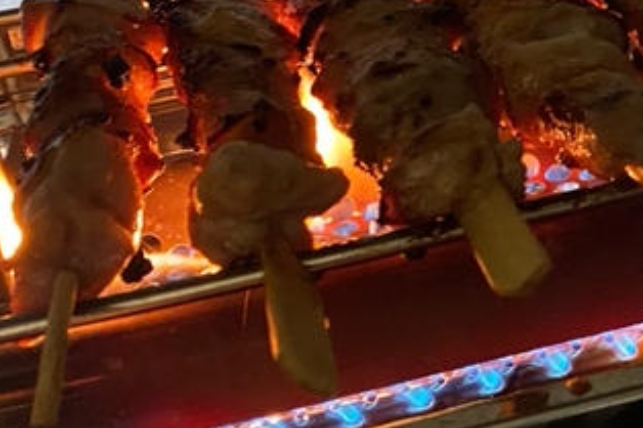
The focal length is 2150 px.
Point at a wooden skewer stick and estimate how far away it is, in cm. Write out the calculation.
Location: (297, 320)
Endpoints: (273, 242), (320, 396)
Apparent span = √((320 − 273)² + (396 − 242)²) = 161 px
Physical span ≈ 3.8 cm
Distance = focal length × physical span ÷ apparent span = 2150 × 3.8 ÷ 161 = 50.7 cm
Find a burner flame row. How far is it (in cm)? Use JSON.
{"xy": [543, 365], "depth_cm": 53.4}
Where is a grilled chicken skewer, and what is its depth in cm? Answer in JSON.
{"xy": [82, 158], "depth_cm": 55.2}
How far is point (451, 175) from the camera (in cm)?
53.1
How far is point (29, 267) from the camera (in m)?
0.528
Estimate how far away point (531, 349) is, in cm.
54.4
